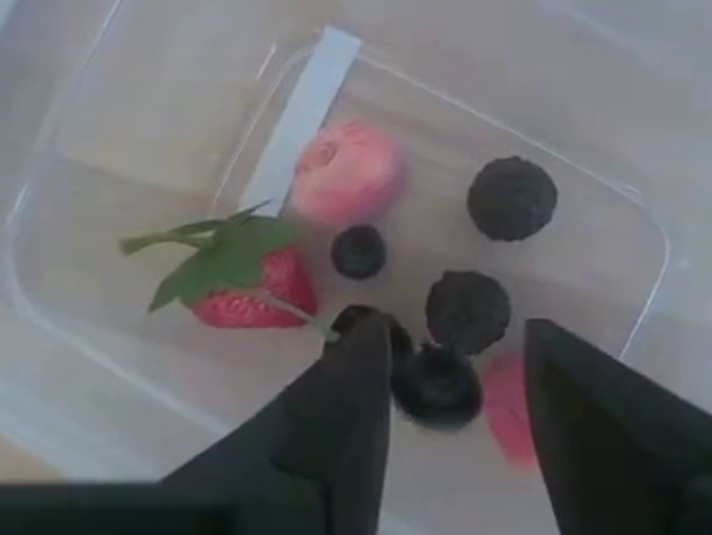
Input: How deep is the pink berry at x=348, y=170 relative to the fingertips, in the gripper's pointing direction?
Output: ~5.7 centimetres.
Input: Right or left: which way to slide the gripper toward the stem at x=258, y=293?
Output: Left.
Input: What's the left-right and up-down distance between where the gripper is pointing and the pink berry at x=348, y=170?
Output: Left: 2.7 centimetres, up: 1.7 centimetres.
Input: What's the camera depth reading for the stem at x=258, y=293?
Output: ~15.6 centimetres.
